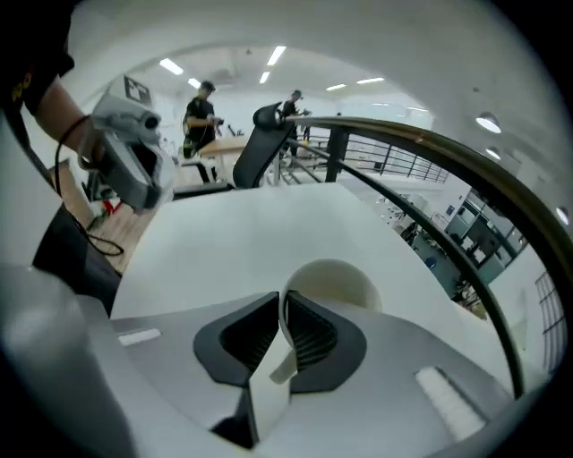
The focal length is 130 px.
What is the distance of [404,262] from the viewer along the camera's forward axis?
21.5 cm

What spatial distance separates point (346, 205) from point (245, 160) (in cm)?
85.9

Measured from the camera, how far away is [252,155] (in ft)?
2.838

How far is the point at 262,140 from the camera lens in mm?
794

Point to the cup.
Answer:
[337, 281]

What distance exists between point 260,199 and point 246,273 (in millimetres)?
216

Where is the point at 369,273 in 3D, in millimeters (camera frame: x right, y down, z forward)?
(142, 79, 202)

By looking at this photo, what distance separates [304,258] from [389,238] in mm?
209

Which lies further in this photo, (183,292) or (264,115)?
(264,115)

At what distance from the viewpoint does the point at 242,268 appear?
0.673ft

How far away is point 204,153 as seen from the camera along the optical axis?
1.014 metres

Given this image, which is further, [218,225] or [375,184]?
[375,184]

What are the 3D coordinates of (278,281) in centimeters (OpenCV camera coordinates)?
(-1.1, 8.1, 19.2)

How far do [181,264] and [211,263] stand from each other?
60 millimetres

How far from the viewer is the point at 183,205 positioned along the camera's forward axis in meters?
0.328

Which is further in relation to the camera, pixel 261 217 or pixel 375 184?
pixel 375 184

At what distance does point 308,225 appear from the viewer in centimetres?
28.5

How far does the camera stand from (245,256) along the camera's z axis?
0.222 meters
